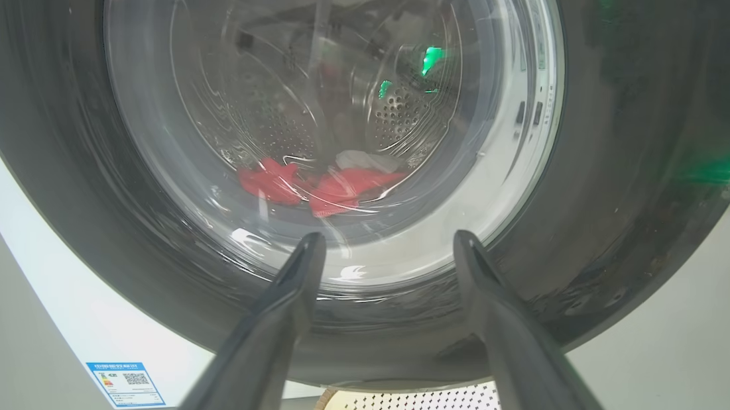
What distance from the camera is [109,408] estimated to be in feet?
1.515

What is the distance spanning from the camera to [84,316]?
1.150 feet

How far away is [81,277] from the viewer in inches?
12.68

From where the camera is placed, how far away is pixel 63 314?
34.8 cm

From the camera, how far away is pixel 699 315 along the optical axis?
26.31 inches

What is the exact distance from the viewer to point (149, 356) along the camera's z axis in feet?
1.291

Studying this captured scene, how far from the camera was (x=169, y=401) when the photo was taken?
449 millimetres

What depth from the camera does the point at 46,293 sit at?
33.0 cm
